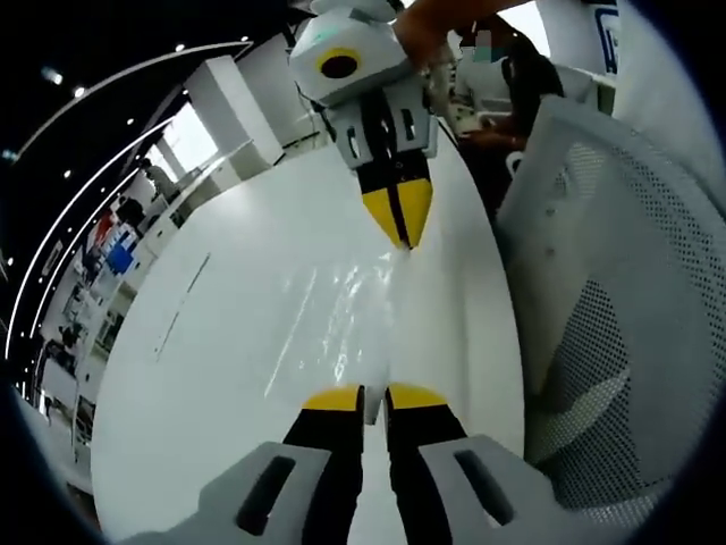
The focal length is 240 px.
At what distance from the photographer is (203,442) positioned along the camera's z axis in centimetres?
18.7

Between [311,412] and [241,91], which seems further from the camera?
[241,91]

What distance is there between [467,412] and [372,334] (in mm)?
114

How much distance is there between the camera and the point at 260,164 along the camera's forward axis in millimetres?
3405

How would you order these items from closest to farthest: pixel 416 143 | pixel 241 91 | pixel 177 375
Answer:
pixel 416 143 < pixel 177 375 < pixel 241 91

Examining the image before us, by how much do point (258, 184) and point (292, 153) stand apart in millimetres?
3678

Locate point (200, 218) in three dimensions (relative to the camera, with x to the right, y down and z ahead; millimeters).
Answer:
(-694, -227, 785)

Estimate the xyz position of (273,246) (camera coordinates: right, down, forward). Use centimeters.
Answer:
(-16.6, -4.7, 39.1)

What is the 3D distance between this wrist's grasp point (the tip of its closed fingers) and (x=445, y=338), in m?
0.099

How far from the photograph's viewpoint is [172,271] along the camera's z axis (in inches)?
21.80

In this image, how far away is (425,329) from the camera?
0.208 metres

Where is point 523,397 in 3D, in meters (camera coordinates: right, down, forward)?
(0.118, 0.095, 0.139)

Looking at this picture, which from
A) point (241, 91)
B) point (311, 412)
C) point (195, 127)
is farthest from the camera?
point (195, 127)

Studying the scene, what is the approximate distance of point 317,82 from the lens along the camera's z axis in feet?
0.397

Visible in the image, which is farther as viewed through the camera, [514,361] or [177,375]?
[177,375]

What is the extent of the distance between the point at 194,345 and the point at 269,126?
4741mm

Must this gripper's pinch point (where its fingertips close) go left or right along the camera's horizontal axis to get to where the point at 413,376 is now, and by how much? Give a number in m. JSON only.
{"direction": "right", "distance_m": 0.039}

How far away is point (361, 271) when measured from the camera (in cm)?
28.2

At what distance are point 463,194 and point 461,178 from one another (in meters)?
0.046

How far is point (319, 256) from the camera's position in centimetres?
32.8

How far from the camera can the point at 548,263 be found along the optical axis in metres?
0.170

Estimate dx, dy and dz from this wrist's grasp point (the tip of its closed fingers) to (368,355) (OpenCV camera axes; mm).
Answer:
(1, 24, 86)

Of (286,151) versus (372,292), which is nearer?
(372,292)

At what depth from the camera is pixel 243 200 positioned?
0.655 m

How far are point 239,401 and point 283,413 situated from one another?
0.067 m

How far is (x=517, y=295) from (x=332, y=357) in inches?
7.62

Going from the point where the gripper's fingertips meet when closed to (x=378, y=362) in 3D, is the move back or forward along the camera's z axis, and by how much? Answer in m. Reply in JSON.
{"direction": "forward", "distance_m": 0.078}
